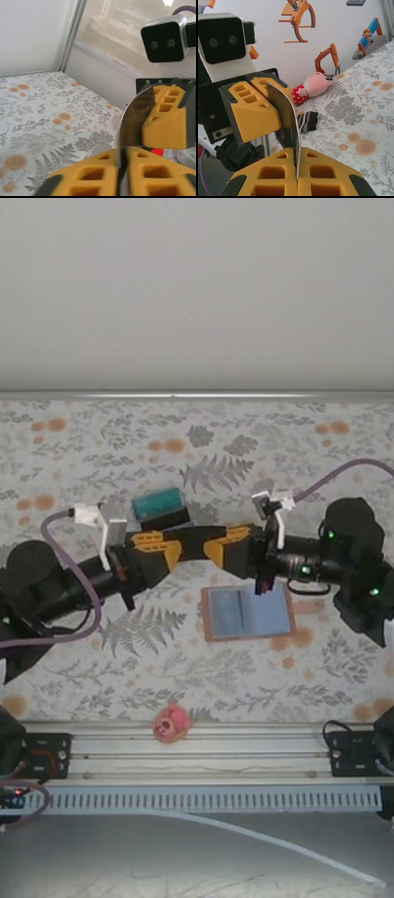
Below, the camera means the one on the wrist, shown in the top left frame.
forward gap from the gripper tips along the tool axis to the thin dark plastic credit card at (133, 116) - 2.5 centimeters
